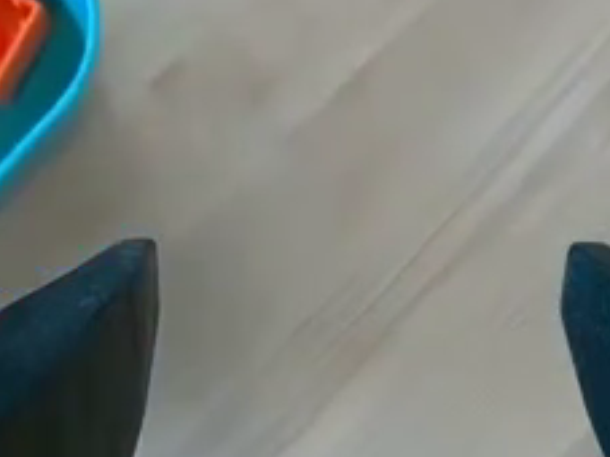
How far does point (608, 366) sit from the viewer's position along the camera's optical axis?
0.097 meters

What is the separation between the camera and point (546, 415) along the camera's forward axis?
0.294m

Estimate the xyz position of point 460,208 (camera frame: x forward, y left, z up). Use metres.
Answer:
(0.295, -0.052, 0.007)

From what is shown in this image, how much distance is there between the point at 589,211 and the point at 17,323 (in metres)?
0.250

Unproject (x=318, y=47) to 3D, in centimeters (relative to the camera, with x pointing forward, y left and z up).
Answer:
(29.3, -0.5, 6.2)

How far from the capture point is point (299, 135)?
0.292 metres

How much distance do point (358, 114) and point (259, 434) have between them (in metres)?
0.109

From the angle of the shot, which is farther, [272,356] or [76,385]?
[272,356]

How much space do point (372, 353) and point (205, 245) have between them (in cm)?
6.5

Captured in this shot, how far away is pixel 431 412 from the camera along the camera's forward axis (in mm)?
291

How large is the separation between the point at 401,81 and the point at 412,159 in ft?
0.089

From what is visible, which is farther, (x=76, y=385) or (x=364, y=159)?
(x=364, y=159)

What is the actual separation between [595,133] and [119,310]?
246mm

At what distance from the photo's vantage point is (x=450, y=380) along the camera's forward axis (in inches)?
11.50

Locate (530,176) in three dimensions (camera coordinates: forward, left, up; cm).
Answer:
(29.7, -7.7, 1.8)

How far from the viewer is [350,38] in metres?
0.294

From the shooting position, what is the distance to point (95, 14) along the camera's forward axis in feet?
0.683

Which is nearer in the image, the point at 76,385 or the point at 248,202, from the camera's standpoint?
the point at 76,385

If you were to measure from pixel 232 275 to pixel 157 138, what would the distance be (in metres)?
0.052

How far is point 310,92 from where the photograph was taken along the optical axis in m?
0.293

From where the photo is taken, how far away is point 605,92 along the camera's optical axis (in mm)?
300
